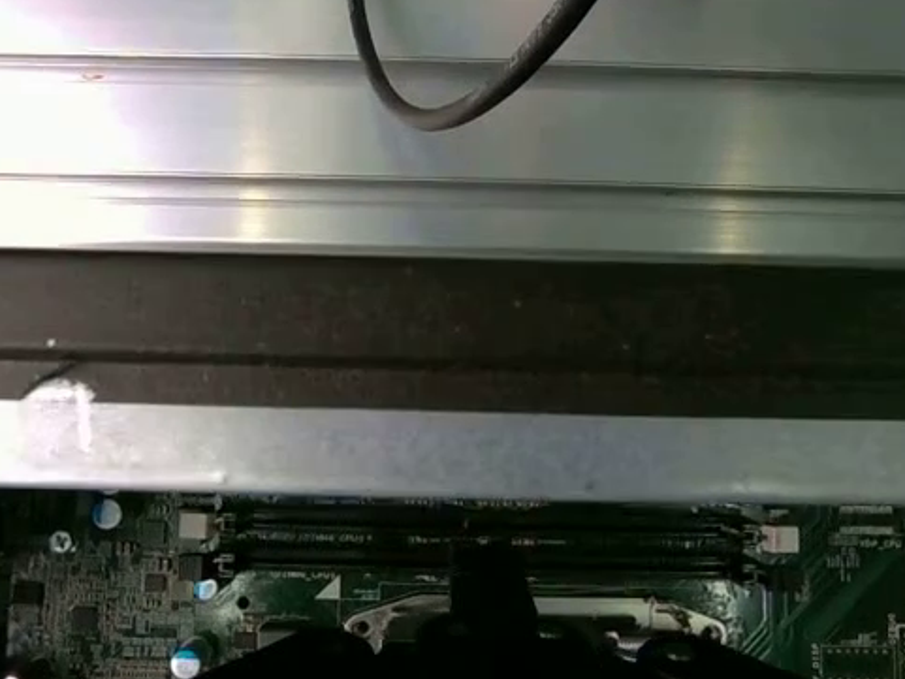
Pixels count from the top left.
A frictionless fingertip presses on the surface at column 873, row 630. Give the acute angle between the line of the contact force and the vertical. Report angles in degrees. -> 3°
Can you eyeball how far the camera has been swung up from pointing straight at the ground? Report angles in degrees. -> 2°
